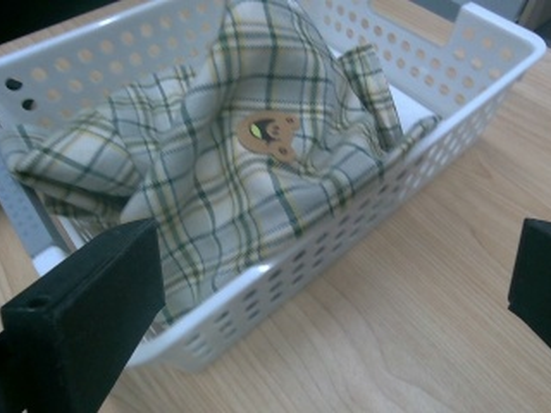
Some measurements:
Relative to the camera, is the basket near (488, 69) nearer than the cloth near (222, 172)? no
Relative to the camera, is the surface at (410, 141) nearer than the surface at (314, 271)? yes
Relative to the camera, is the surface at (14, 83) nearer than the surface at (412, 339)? no
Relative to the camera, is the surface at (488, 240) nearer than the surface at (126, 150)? no
